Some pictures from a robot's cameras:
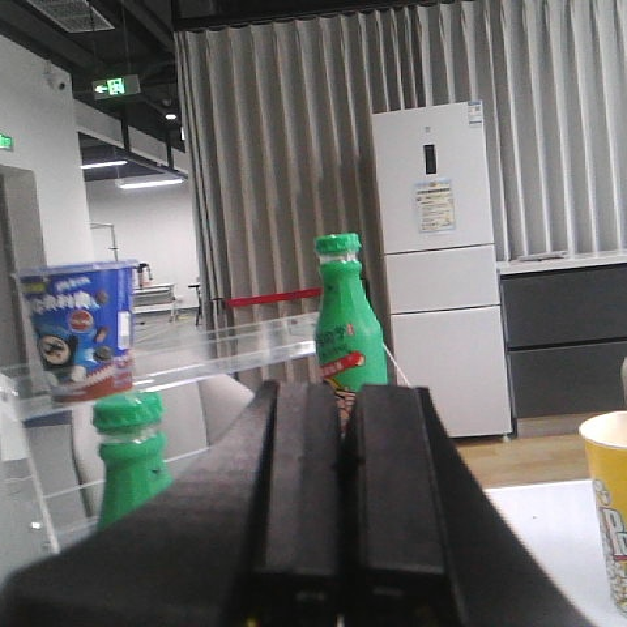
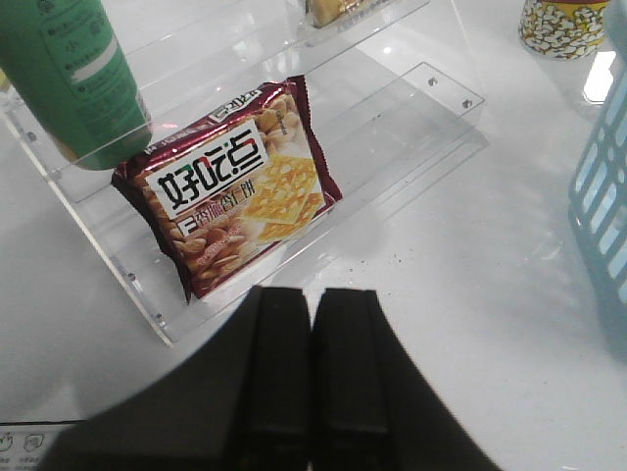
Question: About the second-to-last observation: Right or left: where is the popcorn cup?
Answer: left

